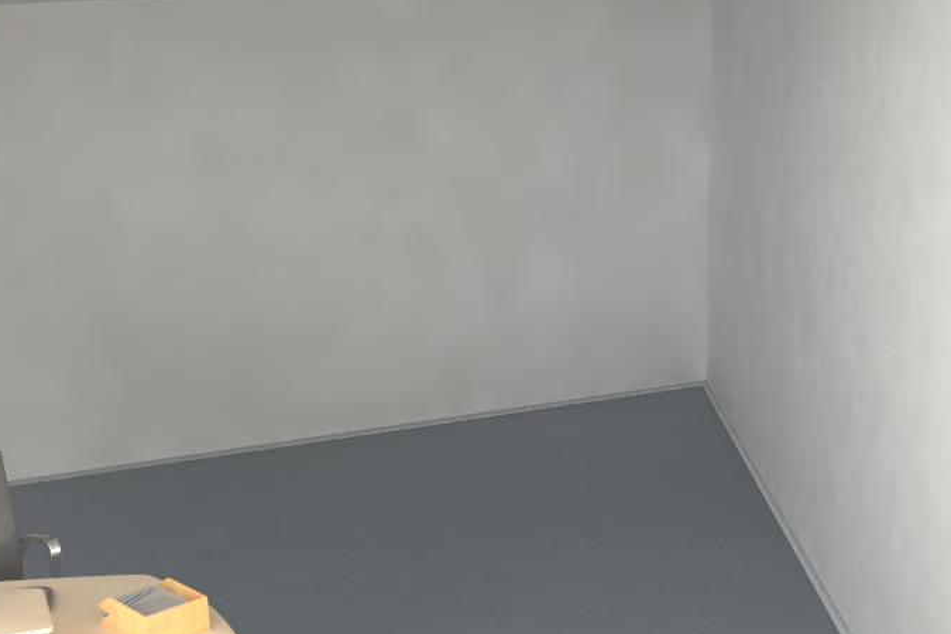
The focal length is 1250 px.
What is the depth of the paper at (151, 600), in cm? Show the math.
Edge pixels: (114, 599), (188, 599)
True span ≈ 23.6 cm
Span in the image = 188 - 114 = 74 px
Distance from the camera = focal length · true span / span in the image = 1250 · 23.6 / 74 = 398.6 cm
